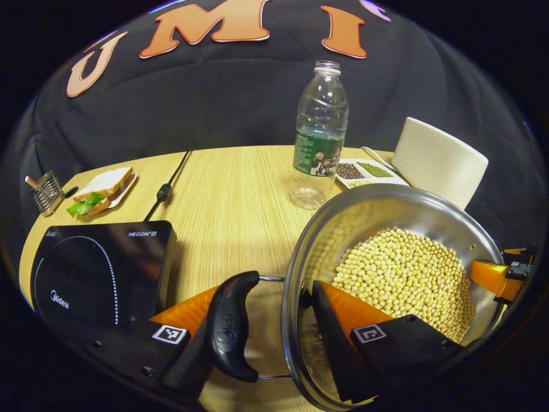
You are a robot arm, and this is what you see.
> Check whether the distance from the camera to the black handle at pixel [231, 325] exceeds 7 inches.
no
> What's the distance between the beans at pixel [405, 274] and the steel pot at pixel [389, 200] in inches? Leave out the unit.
3.9
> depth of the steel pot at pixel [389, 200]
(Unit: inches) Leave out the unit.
7.0
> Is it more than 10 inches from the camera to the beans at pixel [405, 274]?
no
